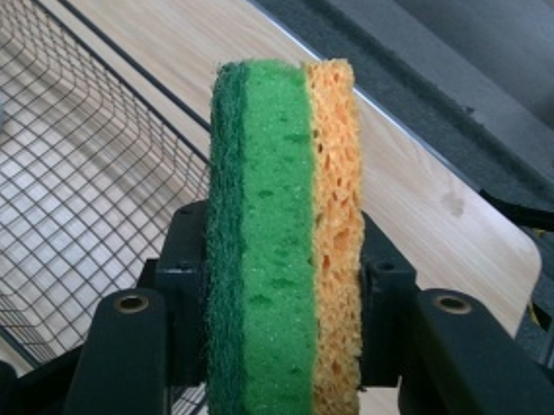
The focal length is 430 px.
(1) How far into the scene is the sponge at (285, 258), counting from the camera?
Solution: 7.0 cm
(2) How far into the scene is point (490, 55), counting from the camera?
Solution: 159.4 cm
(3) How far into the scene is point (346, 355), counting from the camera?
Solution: 7.1 cm
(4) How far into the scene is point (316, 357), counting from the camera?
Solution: 6.9 cm
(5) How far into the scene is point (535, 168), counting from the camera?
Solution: 148.4 cm
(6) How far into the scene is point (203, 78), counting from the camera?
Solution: 37.2 cm
